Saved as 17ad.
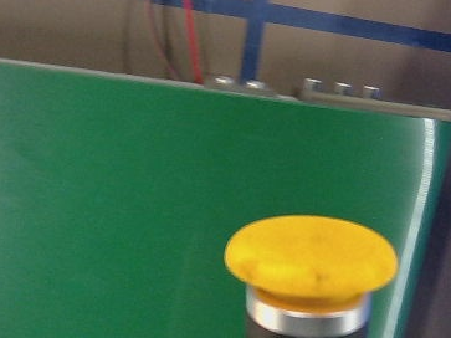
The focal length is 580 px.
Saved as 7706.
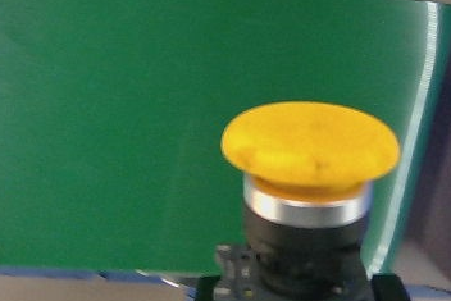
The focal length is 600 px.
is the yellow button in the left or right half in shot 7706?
right
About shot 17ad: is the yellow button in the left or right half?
right
